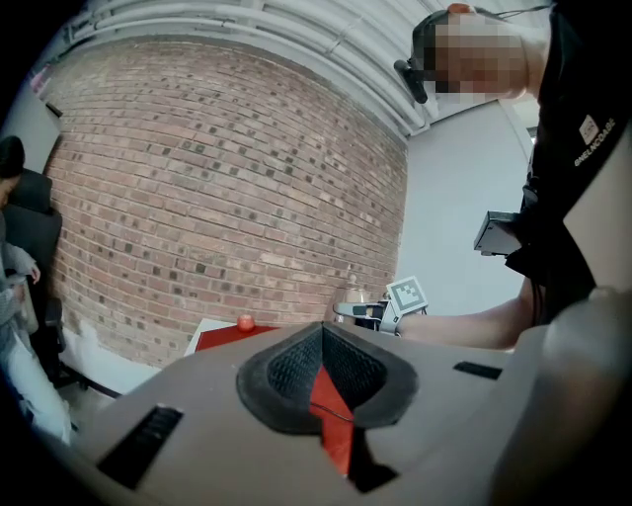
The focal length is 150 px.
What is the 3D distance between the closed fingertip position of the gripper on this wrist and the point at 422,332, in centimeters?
21.2

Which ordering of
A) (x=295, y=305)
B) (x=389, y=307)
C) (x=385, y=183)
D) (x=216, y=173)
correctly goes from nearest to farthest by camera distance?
1. (x=389, y=307)
2. (x=216, y=173)
3. (x=295, y=305)
4. (x=385, y=183)

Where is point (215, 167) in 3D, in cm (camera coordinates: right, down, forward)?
(-46.7, -37.6, 55.3)

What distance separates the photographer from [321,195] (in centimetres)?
82.0

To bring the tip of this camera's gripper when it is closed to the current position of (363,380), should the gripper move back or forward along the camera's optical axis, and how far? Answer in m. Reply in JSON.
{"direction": "back", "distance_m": 0.047}

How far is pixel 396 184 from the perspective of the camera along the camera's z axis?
1.159 metres

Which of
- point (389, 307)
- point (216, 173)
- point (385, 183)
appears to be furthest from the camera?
point (385, 183)

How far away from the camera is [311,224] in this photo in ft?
2.623

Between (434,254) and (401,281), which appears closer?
(401,281)

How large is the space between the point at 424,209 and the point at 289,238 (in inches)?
43.58

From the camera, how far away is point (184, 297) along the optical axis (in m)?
0.514

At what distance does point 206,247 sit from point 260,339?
2.171 feet

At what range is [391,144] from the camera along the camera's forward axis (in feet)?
3.734

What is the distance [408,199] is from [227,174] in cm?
140.3

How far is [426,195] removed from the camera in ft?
3.477

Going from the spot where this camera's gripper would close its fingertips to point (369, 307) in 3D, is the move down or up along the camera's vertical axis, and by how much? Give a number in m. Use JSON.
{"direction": "down", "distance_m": 0.065}

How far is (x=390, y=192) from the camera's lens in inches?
43.98

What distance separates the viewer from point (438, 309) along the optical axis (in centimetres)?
80.1

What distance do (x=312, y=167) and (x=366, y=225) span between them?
1.716ft

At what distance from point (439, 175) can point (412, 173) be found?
293mm

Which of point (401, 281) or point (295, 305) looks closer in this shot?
point (401, 281)

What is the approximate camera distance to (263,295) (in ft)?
2.264

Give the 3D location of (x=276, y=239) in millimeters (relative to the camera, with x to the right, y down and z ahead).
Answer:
(-204, -49, 712)

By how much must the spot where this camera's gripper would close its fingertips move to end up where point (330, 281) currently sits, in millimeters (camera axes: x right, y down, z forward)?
(67, 135, 763)

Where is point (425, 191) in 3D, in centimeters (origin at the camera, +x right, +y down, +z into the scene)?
(92.4, -50.3, 107.1)

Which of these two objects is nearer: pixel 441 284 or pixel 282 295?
pixel 282 295

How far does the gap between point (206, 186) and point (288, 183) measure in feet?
1.292
